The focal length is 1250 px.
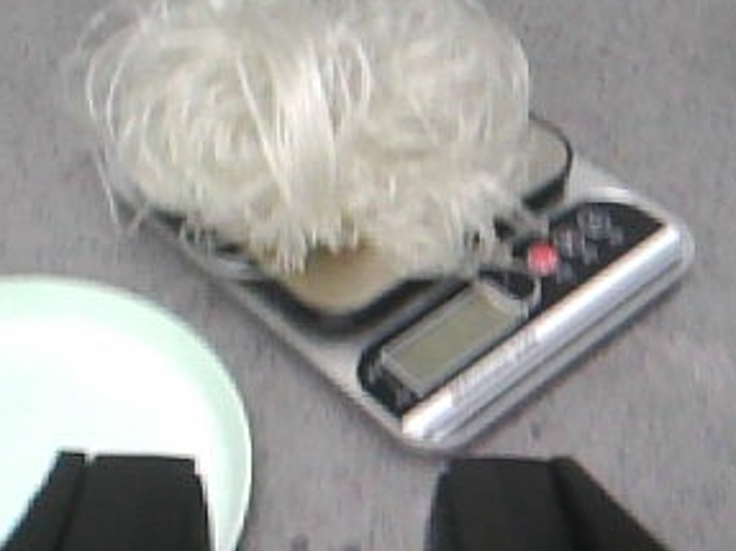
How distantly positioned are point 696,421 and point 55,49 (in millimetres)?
355

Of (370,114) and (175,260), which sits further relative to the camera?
(175,260)

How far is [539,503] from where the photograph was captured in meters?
0.106

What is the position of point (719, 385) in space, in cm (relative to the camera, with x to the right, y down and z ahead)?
(12.5, 3.9, 45.7)

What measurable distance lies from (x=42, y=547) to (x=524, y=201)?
396mm

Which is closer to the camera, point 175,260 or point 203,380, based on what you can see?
point 203,380

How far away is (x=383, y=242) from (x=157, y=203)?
83 millimetres

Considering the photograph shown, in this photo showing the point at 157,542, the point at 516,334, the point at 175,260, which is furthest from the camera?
the point at 175,260

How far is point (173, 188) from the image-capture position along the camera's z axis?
44.2 centimetres

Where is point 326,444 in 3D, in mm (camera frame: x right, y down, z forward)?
(-14, 59, 442)

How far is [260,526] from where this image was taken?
42.0 cm

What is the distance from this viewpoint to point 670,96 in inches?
22.55

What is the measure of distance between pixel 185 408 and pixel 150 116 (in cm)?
10.5

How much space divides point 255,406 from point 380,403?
5.3 cm

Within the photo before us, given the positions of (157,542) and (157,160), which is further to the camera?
(157,160)

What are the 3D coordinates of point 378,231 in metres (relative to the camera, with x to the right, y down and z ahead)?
(0.004, -0.015, 0.443)

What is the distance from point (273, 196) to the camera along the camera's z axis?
1.405 feet

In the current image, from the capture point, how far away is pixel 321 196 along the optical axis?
0.426 metres

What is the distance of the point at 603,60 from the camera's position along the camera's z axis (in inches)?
23.32

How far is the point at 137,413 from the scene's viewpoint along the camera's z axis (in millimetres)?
446

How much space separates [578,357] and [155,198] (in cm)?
16.5

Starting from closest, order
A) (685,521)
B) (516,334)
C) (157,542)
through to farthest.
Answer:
(157,542), (685,521), (516,334)

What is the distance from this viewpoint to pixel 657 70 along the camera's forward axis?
58.5 cm
